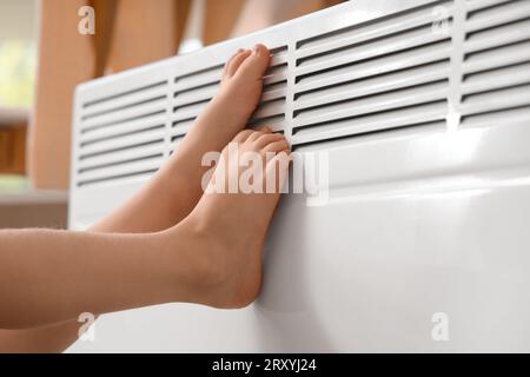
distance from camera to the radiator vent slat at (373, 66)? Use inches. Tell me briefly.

Close to 42.7 inches.

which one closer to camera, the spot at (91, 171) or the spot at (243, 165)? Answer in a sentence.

The spot at (243, 165) is the nearer one.

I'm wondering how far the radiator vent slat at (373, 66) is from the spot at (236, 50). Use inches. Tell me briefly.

Estimated: 7.2 inches.

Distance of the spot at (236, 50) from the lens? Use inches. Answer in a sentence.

The camera is 47.9 inches from the spot at (236, 50).

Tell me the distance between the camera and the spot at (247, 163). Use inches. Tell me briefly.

Roughly 44.2 inches.

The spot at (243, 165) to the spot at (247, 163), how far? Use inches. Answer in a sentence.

I get 0.2 inches.

